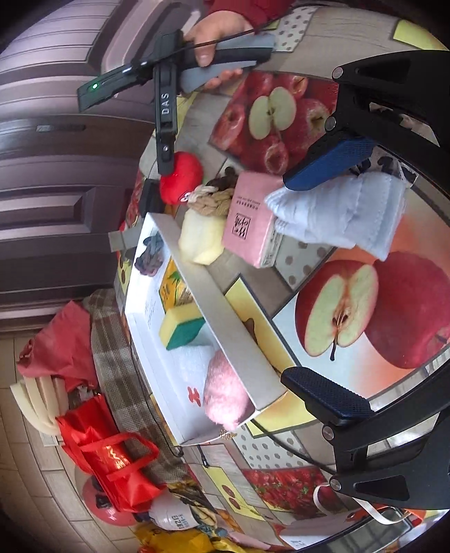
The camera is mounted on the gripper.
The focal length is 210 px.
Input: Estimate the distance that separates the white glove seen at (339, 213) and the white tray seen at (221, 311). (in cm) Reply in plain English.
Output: It comes to 13.8 cm.
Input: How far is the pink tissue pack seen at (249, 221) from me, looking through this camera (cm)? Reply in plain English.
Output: It's roughly 15.8 cm from the lens.
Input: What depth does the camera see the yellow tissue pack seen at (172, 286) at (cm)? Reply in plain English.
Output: Looks like 25.0 cm.
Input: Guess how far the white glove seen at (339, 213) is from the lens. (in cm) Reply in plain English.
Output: 9.8 cm, roughly.
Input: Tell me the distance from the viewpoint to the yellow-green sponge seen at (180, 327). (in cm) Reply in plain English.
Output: 23.0 cm.
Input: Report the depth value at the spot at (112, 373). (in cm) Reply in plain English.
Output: About 57.0 cm from the camera.
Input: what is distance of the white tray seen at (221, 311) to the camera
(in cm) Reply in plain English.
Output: Depth: 20.1 cm.
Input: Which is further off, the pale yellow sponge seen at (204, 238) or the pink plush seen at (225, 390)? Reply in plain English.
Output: The pale yellow sponge is the more distant one.
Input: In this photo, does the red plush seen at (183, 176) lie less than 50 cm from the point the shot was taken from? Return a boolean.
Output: true
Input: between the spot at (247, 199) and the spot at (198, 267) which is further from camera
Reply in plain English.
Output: That's the spot at (198, 267).
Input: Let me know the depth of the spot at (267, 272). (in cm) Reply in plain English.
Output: That's 18.2 cm.
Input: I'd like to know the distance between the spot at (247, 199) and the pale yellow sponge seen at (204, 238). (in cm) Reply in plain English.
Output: Looks like 7.0 cm.
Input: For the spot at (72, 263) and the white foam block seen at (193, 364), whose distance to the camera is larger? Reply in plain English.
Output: The spot at (72, 263) sits farther back.
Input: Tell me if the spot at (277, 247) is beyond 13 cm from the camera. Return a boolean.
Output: true
